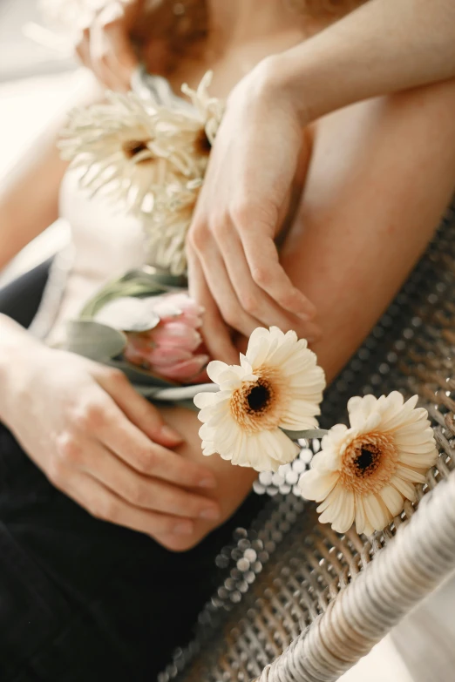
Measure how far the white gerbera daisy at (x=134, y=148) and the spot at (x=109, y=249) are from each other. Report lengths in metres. 0.160 m
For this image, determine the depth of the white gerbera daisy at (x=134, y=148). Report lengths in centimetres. The depth is 55.2 cm.
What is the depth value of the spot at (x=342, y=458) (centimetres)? About 39.4 cm from the camera.
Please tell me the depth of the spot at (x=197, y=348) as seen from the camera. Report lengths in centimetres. Approximately 53.6 cm.
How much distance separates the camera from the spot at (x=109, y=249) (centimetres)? It's about 69.9 cm away.
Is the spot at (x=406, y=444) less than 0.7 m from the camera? yes
